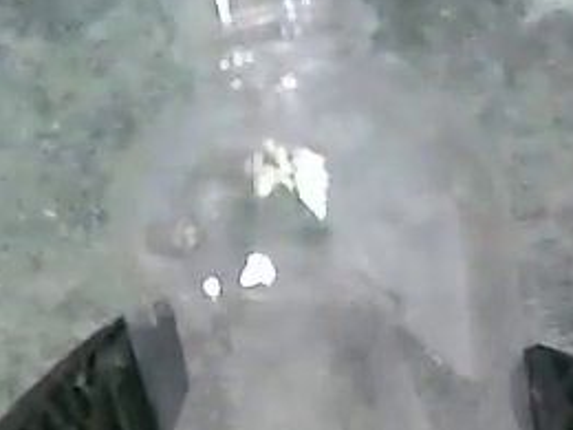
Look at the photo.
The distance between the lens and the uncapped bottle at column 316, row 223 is 139 millimeters.
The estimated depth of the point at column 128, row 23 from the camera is 144 millimeters.
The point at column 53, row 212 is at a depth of 152 millimeters.
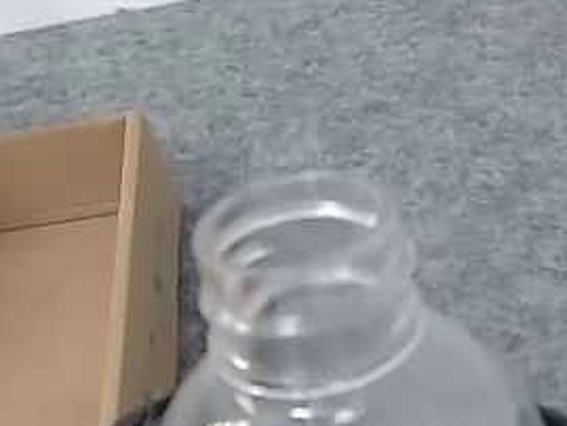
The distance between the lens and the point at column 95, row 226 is 398 millimeters.
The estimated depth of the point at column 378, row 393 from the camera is 101 millimeters.
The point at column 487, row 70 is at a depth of 424 millimeters.
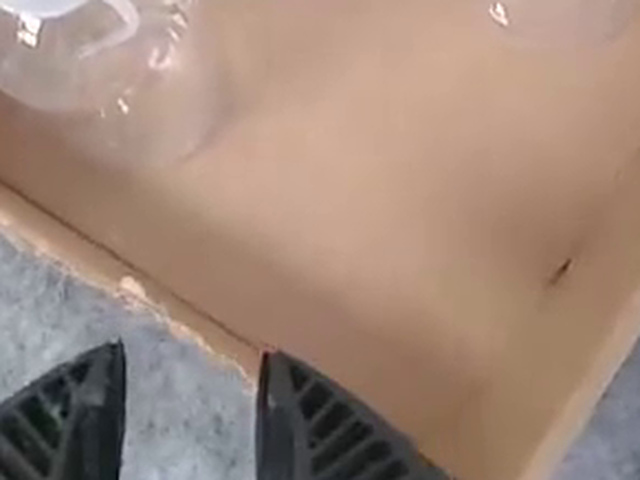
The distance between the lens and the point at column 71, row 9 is 140 millimeters.
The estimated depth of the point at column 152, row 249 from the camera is 249 millimeters.
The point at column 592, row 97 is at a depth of 263 millimeters.
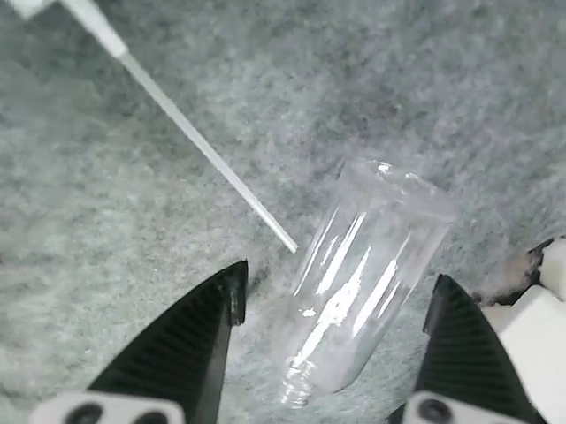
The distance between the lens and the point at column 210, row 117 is 137 millimeters.
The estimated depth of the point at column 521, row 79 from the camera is 164 millimeters.
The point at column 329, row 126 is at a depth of 151 millimeters.
